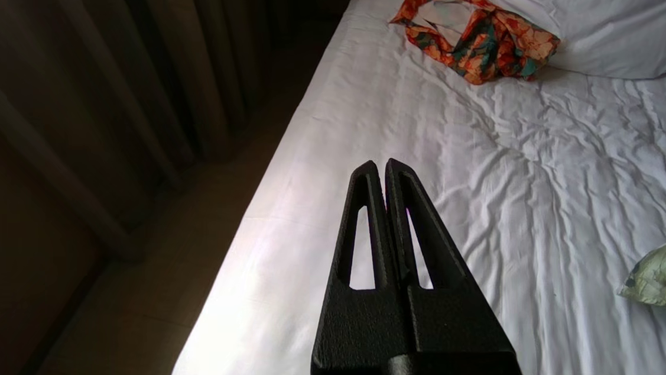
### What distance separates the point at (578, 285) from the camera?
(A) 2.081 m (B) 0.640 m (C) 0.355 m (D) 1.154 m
(B) 0.640 m

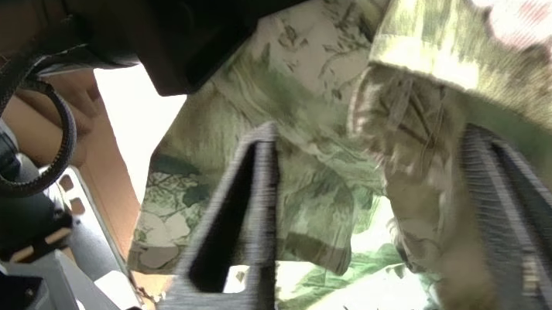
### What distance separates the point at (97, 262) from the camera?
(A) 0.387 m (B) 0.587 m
(B) 0.587 m

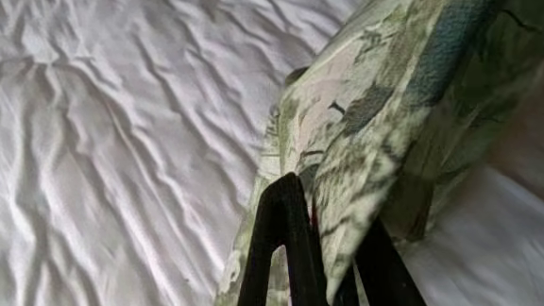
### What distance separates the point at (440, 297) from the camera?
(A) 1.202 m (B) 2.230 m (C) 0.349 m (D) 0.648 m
(D) 0.648 m

